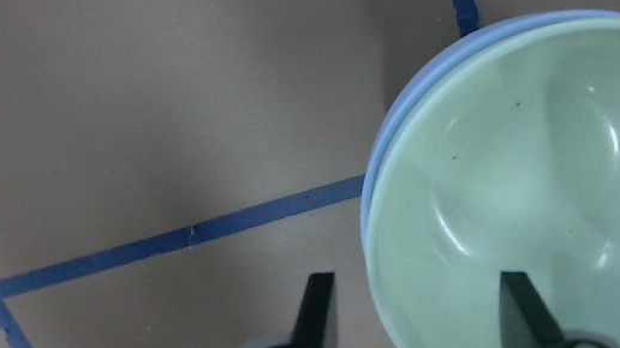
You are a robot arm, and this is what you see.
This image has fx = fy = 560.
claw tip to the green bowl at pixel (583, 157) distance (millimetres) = 108
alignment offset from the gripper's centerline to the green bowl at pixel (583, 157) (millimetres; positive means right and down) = 73, -28
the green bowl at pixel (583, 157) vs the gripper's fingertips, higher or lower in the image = higher
